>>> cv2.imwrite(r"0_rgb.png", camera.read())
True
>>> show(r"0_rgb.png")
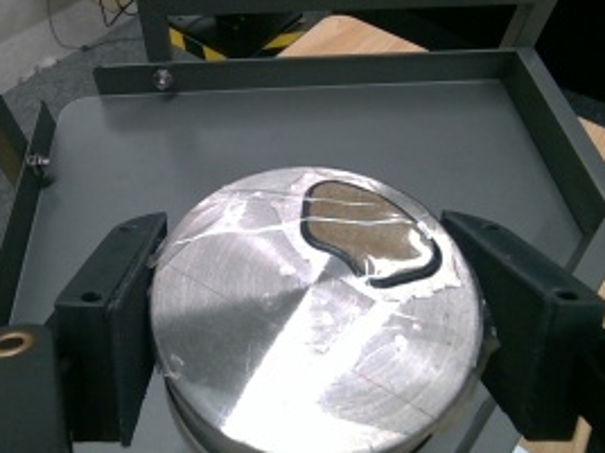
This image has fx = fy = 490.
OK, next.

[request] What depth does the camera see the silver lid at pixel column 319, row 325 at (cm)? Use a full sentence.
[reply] From the viewpoint of this photo, the silver lid at pixel column 319, row 325 is 7.8cm away.
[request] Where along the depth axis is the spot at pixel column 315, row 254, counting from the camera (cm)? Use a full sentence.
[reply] The spot at pixel column 315, row 254 has a depth from the camera of 8.4cm.
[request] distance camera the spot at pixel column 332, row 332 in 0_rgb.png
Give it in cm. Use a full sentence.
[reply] Measured from the camera, the spot at pixel column 332, row 332 in 0_rgb.png is 7.7cm away.
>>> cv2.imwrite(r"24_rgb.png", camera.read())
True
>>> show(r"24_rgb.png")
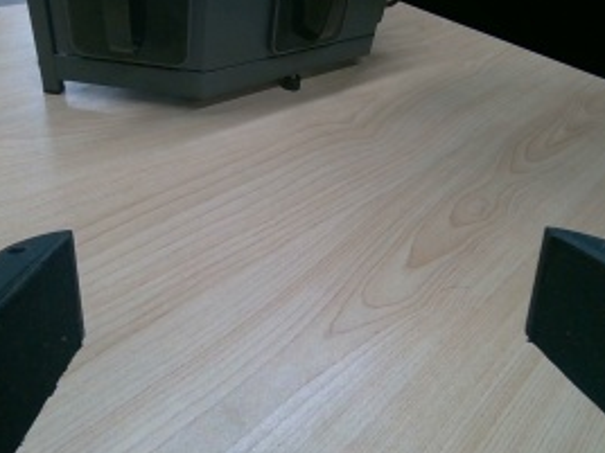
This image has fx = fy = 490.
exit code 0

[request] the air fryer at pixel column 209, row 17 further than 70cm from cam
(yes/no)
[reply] no
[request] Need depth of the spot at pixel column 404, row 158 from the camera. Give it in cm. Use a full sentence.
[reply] The spot at pixel column 404, row 158 is at a depth of 36.5cm.
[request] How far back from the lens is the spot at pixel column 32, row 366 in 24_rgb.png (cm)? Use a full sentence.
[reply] The distance between the lens and the spot at pixel column 32, row 366 in 24_rgb.png is 7.2cm.
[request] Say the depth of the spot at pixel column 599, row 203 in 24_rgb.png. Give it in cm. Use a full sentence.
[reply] The spot at pixel column 599, row 203 in 24_rgb.png appears at a camera distance of 37.0cm.
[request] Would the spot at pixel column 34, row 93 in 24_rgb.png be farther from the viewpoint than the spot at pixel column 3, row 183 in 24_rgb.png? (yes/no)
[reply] yes
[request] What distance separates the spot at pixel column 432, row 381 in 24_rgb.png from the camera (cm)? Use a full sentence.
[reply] The depth of the spot at pixel column 432, row 381 in 24_rgb.png is 21.7cm.
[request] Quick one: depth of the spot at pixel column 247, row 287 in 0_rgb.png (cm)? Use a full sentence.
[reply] The range from the camera to the spot at pixel column 247, row 287 in 0_rgb.png is 8.0cm.
